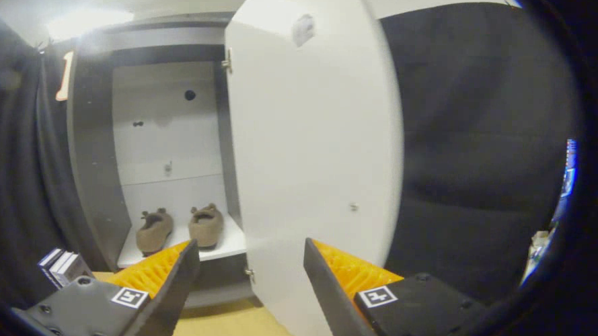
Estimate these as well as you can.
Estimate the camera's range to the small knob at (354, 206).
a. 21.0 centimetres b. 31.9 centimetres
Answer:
a
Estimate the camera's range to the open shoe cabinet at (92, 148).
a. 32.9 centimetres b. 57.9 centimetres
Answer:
a
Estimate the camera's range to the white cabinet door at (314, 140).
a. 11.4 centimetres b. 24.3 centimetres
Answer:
b
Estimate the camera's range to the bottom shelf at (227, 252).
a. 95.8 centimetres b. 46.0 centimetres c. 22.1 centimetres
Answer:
b
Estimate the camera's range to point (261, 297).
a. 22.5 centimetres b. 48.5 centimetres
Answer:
b
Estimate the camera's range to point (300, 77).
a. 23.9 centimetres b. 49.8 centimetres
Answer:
a
